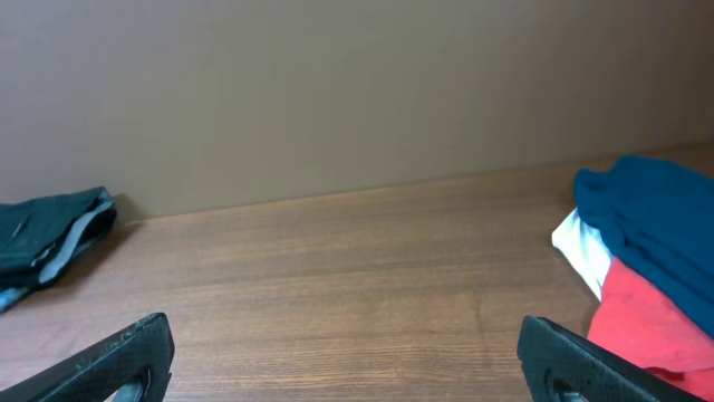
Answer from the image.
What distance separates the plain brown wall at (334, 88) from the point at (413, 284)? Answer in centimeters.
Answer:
approx 31.3 cm
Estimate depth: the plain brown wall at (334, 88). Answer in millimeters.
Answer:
Its depth is about 543 mm.
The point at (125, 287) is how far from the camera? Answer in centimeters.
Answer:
48.7 cm, roughly.
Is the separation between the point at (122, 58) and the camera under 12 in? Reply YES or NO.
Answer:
NO.
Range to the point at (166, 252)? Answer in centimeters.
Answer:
Maybe 55.4 cm.
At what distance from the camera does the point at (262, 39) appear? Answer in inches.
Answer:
It's roughly 20.2 in from the lens.
